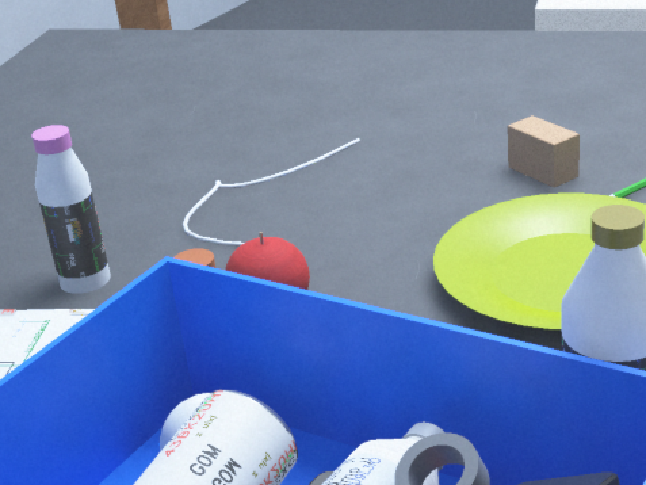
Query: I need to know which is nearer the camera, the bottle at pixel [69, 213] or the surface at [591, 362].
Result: The surface at [591, 362]
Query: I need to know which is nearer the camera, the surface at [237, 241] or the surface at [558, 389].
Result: The surface at [558, 389]
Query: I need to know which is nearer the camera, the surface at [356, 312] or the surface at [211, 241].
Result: The surface at [356, 312]
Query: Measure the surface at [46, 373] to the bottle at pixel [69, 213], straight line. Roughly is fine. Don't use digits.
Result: Two hundred eighty-three millimetres
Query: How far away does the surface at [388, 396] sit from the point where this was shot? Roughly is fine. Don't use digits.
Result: Seven hundred seventy-three millimetres
